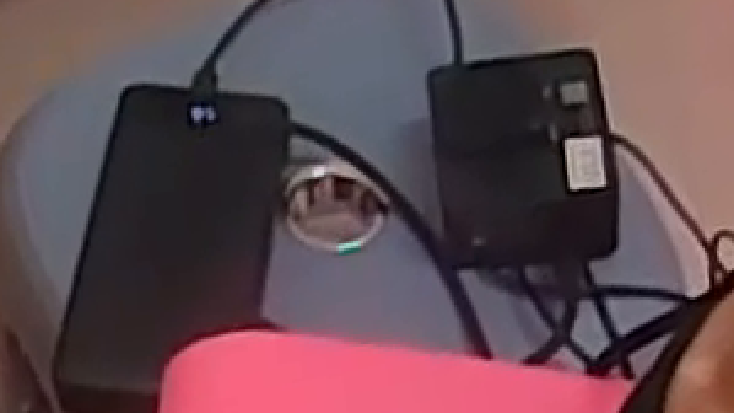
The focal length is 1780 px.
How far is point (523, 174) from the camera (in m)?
0.725
